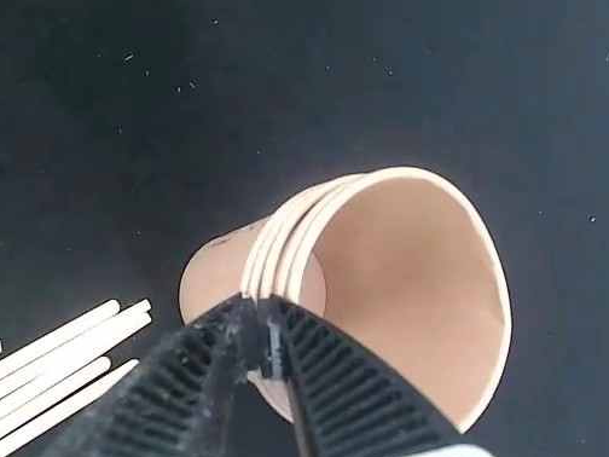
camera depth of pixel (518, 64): 316 millimetres
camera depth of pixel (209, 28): 228 millimetres
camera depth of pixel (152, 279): 220 millimetres
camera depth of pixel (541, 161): 330 millimetres
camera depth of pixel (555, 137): 334 millimetres
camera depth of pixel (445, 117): 292 millimetres
